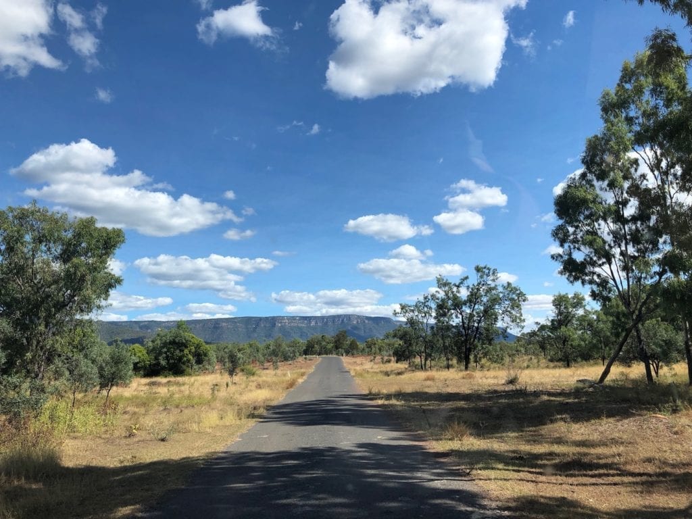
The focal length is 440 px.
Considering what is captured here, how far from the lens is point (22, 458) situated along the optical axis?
8.54 metres

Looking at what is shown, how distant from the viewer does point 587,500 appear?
19.9 feet

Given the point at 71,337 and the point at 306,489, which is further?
the point at 71,337

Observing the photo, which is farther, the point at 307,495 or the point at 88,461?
the point at 88,461

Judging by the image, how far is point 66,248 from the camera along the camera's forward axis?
16.3 metres

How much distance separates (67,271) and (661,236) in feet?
71.9

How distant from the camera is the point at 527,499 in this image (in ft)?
20.0

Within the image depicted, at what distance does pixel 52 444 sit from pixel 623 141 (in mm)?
23330

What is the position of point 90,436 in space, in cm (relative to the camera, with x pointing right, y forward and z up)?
(-763, 1305, -531)

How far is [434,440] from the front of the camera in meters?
11.2

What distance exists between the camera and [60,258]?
16.3 metres

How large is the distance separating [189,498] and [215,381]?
3877 cm

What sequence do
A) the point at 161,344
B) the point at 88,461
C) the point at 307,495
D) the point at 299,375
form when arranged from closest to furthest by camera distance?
the point at 307,495, the point at 88,461, the point at 299,375, the point at 161,344

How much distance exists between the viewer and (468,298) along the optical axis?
44.9 m

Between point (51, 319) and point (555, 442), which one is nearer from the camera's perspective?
point (555, 442)

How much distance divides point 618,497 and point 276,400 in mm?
19843

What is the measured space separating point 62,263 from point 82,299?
5.12 ft

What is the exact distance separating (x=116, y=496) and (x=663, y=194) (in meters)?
12.6

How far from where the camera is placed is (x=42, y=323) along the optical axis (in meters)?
15.2

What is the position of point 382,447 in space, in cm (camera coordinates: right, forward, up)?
(86, 1032, -445)

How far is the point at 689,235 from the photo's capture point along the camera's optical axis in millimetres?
8258

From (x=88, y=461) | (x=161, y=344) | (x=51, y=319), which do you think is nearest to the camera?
(x=88, y=461)

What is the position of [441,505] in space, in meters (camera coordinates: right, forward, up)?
(1.30, 5.93, -3.34)
